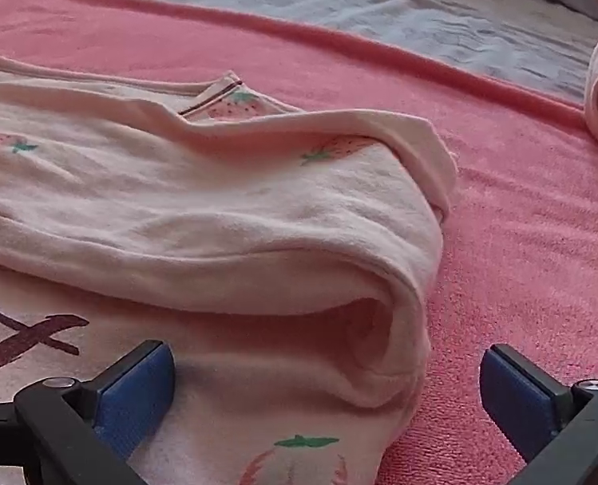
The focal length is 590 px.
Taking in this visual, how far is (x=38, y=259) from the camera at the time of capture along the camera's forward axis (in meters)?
0.173

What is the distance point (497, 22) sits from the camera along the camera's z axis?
583 millimetres

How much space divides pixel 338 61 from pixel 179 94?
0.139 meters

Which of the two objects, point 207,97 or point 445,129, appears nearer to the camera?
point 207,97

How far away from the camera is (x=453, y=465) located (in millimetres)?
153

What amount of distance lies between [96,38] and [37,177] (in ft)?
0.689

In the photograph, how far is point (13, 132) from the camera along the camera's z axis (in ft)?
0.751

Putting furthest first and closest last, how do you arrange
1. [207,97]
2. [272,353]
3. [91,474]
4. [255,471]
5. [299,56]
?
[299,56] > [207,97] > [272,353] > [255,471] > [91,474]

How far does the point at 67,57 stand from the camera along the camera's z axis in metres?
0.344

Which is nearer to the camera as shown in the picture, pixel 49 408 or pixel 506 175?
pixel 49 408

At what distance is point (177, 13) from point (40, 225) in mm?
309

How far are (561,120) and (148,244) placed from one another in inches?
13.24

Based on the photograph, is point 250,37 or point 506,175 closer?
point 506,175

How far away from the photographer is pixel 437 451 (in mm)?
157

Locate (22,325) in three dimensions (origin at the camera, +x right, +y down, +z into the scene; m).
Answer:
(-0.081, 0.025, 0.161)

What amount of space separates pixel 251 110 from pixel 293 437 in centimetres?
20.2

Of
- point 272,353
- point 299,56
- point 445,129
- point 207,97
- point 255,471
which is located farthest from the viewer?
point 299,56

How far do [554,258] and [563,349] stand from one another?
6.1 centimetres

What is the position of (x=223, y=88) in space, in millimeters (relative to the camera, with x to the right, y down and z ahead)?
(-40, -81, 310)

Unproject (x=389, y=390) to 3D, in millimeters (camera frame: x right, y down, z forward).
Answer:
(23, 38, 149)

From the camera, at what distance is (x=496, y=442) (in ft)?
0.528

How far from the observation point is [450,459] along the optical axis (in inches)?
6.09

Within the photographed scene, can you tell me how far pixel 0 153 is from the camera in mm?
209
